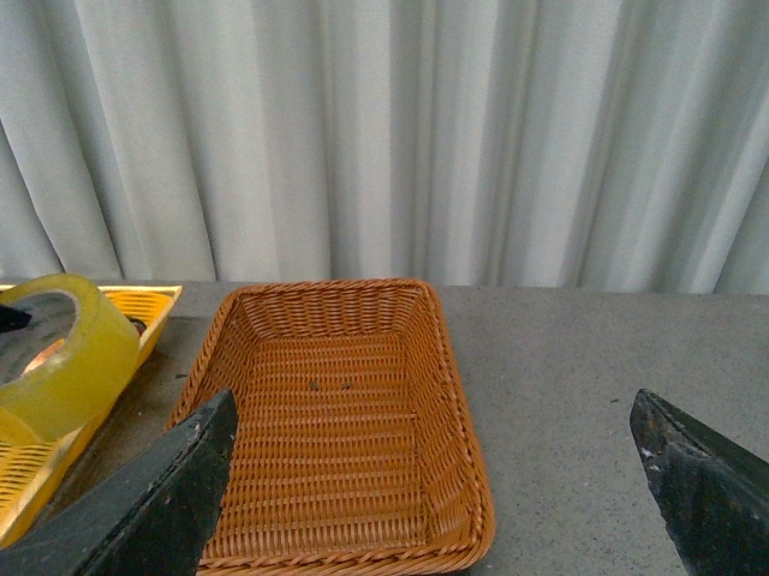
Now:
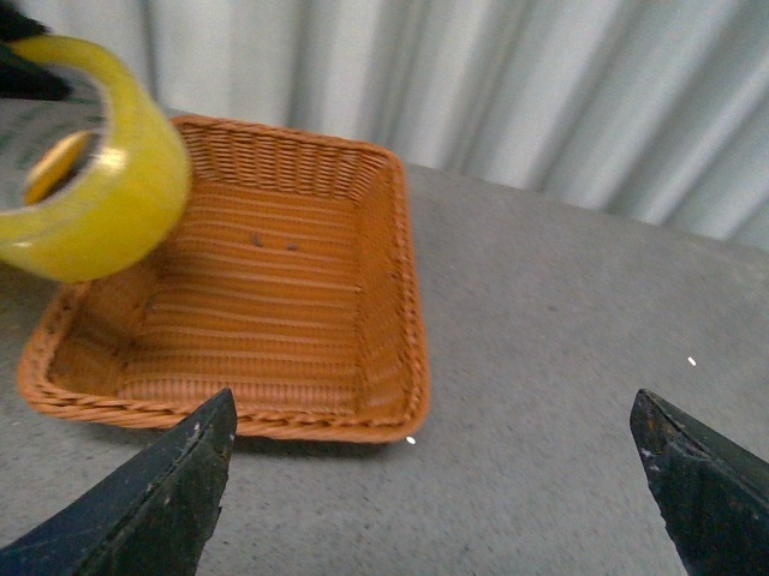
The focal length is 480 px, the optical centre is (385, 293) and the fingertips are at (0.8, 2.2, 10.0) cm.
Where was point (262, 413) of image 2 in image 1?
[334, 555]
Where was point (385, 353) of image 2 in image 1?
[446, 476]
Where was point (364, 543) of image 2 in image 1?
out of view
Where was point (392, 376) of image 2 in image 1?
[456, 498]
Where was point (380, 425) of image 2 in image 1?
[448, 552]
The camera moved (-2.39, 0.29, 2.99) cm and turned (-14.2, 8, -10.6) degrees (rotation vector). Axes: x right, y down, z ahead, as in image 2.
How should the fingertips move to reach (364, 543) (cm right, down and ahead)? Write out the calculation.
Match in image 1: out of view, so can't triangulate
Depth ≈ 30.0 cm
Right of the camera ≈ -1.3 cm
Down from the camera ≈ 15.8 cm
From the fingertips = (right, down, depth) - fingertips = (-1.3, 15.8, 30.0) - (0.8, 2.2, 10.0) = (-2.1, 13.6, 20.0) cm
If I closed now, would that point be between the fingertips? no
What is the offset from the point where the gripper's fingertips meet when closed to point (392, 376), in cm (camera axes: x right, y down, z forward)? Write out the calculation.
Match in image 1: (456, 498)
Lens distortion: small
Corrected for the turn = (456, 498) rotated by (14.2, -8, 10.6) degrees = (361, 371)
Shift in x = 361 - 392 = -31 px
Pixels from centre = 361 - 385 = -24 px
Depth = (focal length * move right - pixels from centre * move ahead) / shift = (480 * (-2.39) - (-24) * 2.99) / (-31) = (-1147.2 - (-71.76)) / (-31) = -1075.44 / (-31) = 34.7 cm
Right of the camera = (x - centre x) * depth / focal length = (392 - 385) * 34.7 / 480 = 0.5 cm
Down from the camera = (y - centre y) * depth / focal length = (376 - 293) * 34.7 / 480 = 6.0 cm
From the fingertips = (right, down, depth) - fingertips = (0.5, 6.0, 34.7) - (0.8, 2.2, 10.0) = (-0.3, 3.8, 24.7) cm
If I closed now, would that point be between the fingertips? no
